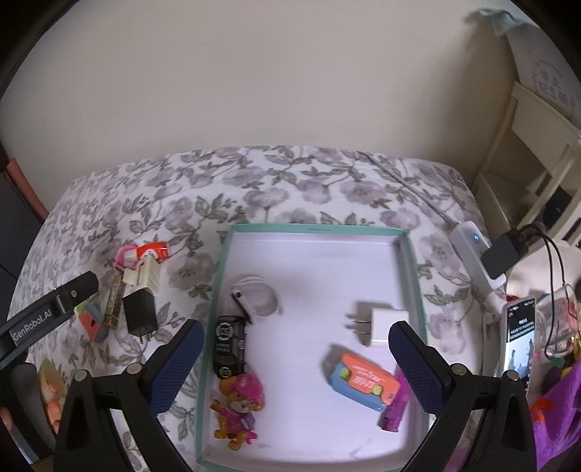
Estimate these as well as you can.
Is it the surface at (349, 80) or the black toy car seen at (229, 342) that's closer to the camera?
the black toy car seen at (229, 342)
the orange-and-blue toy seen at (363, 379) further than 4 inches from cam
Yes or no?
yes
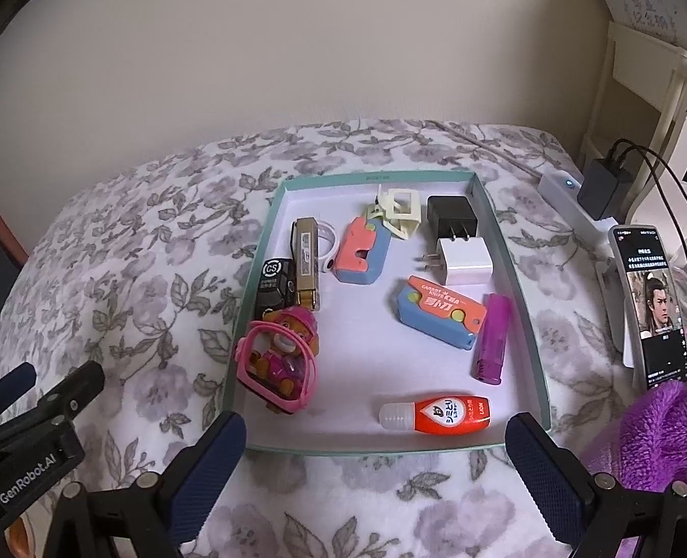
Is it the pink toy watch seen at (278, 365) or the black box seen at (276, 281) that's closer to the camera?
the pink toy watch
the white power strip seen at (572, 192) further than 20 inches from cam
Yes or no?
no
